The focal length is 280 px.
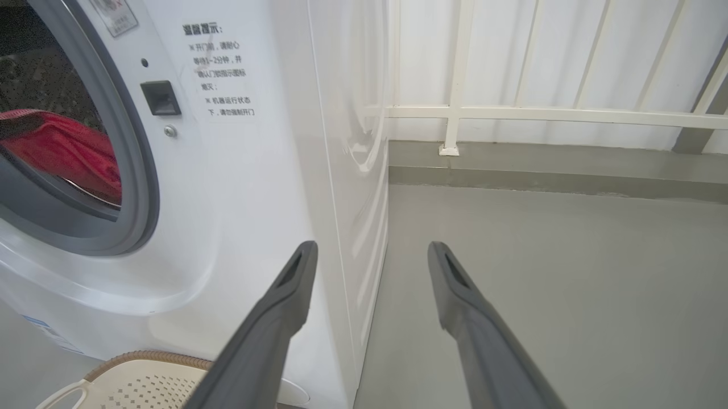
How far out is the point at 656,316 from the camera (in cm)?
55.6

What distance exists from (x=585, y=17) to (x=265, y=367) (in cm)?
133.4

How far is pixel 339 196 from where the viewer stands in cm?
26.9

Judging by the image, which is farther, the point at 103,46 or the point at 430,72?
the point at 430,72

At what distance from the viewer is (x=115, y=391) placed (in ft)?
1.30

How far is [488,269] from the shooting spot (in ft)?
2.31

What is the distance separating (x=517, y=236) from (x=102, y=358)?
1017mm

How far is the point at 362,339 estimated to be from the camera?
1.507 feet

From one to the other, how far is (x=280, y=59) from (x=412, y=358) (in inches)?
20.76

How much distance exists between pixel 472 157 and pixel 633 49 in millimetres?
615

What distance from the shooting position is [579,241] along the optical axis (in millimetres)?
768

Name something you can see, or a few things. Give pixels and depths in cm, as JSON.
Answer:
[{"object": "washing machine", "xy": [267, 187], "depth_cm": 19.0}, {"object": "printed Chinese notice", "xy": [219, 74], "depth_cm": 15.1}]

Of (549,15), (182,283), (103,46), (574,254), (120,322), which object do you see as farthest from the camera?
(549,15)

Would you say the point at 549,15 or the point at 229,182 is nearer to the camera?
the point at 229,182

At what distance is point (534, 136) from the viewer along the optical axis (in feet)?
3.78

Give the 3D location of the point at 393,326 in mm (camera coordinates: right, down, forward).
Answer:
(65, 209, 583)

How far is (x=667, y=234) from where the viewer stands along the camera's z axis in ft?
2.50

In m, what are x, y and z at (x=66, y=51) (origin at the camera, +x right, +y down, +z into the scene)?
(-0.199, -0.119, 0.174)
